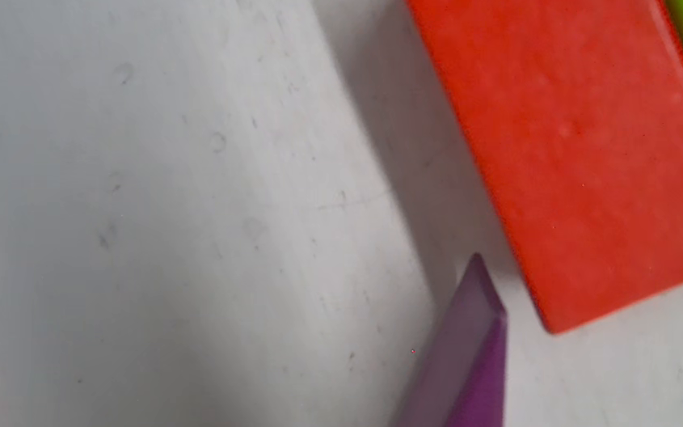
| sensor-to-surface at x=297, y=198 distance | 11.3 centimetres. |
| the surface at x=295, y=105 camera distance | 11.0 centimetres. |
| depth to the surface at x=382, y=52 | 10.3 centimetres. |
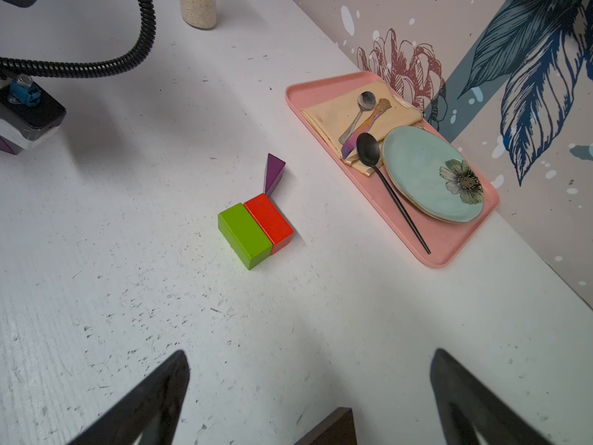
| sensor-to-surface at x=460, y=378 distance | 7.6 centimetres. |
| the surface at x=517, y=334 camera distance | 32.8 centimetres. |
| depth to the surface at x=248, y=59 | 48.1 centimetres. |
